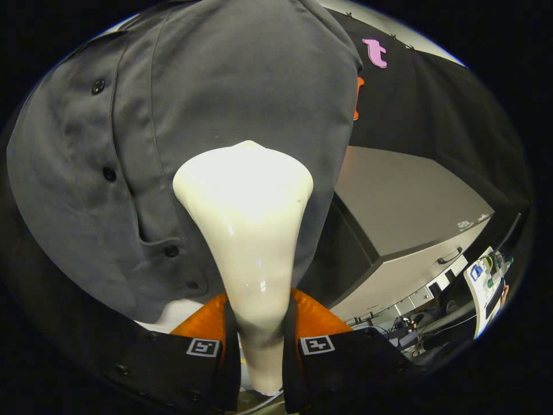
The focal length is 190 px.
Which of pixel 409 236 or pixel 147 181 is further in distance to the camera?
pixel 409 236

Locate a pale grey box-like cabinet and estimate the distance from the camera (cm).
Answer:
(406, 208), 22.3 cm

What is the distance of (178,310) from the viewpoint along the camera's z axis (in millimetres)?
244

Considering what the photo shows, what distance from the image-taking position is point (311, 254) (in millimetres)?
212

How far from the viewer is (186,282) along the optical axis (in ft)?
0.66

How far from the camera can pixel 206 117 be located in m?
0.12

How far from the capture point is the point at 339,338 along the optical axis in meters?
0.06

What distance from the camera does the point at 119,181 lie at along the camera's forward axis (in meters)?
0.12

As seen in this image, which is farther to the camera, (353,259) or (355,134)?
(355,134)

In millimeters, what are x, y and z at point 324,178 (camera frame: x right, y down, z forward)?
(42, -30, 162)

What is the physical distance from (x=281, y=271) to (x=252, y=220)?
0.04 meters

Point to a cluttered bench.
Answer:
(487, 277)

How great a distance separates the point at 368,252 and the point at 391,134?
1.19m

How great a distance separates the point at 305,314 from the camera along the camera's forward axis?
97mm

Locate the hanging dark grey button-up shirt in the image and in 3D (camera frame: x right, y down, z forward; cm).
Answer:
[187, 132], at (-6.4, -6.4, 11.7)

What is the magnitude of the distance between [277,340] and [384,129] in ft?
4.12

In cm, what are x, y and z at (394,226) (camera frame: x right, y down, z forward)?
(13.6, 2.3, 18.5)

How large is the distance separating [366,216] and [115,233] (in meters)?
0.27

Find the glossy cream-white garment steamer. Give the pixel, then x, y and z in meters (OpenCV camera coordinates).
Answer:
[243,231], at (-0.019, 0.016, 0.109)

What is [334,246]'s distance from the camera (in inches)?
8.67

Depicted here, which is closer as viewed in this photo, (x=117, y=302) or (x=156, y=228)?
(x=156, y=228)
